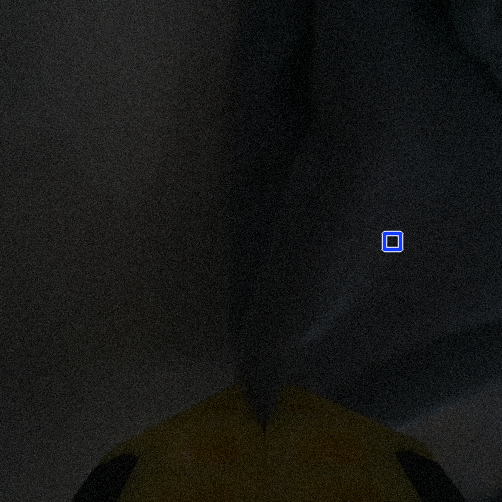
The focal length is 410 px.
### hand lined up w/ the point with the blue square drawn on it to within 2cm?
no

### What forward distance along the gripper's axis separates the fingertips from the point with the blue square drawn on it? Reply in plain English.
4.7cm along the approach axis.

